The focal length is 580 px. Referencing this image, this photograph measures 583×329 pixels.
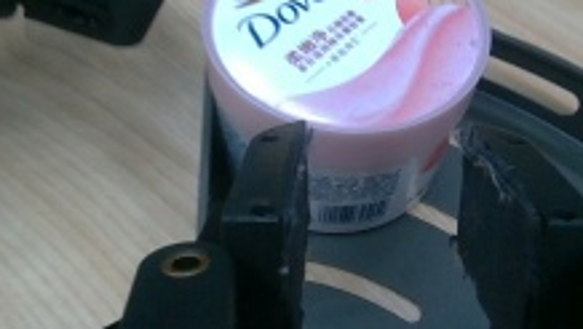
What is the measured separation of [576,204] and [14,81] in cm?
25.4

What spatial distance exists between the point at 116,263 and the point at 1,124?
87 millimetres

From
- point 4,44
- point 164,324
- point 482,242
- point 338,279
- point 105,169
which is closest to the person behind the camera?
point 164,324

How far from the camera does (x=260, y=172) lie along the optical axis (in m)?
0.09

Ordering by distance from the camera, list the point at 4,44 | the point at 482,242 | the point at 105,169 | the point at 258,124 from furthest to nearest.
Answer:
the point at 4,44, the point at 105,169, the point at 258,124, the point at 482,242

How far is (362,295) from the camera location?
0.699 ft

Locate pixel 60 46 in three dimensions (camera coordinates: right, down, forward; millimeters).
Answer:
(-109, -56, 280)

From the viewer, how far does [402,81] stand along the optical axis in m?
0.18

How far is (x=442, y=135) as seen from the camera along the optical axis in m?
0.19

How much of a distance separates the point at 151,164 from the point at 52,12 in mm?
79

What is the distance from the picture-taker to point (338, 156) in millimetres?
176

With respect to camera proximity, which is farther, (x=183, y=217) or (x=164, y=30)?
(x=164, y=30)

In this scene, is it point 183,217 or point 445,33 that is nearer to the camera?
point 445,33

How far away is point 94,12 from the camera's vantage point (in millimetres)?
187

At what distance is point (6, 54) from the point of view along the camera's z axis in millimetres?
277

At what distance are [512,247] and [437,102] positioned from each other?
0.10 metres

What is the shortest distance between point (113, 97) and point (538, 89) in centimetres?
19.5

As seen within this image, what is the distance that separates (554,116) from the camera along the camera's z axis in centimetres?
24.7

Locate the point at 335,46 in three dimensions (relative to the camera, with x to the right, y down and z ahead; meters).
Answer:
(0.014, -0.038, 0.184)

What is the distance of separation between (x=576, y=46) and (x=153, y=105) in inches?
8.28

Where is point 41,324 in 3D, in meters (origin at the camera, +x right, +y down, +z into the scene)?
(-0.087, 0.056, 0.209)

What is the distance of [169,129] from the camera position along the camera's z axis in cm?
25.5

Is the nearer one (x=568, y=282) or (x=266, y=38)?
(x=568, y=282)
